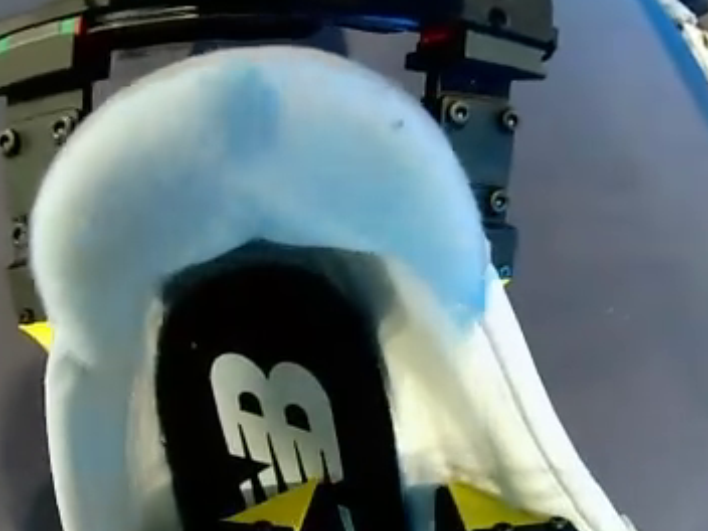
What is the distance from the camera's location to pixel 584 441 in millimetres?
151

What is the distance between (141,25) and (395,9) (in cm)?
5.2

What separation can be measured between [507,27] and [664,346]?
182 mm

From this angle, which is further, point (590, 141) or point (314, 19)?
point (590, 141)

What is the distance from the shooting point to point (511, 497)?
7.7 centimetres

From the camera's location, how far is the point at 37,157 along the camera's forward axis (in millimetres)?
68

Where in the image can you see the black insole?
(270, 413)

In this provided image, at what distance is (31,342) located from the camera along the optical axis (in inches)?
4.86

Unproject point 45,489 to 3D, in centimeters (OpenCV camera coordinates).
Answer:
(-11.7, 7.7, 11.0)

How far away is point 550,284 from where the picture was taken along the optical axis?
166mm

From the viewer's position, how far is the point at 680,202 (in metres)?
0.201

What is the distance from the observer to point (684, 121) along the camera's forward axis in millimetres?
227

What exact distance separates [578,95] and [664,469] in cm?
20.8

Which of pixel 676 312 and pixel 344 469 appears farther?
pixel 676 312

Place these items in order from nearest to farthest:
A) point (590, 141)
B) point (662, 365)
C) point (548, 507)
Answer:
1. point (548, 507)
2. point (662, 365)
3. point (590, 141)

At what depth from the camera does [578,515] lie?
0.069 meters

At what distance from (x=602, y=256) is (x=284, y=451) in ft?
0.536

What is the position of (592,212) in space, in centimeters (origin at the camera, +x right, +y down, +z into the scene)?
(11.3, -2.9, 18.1)
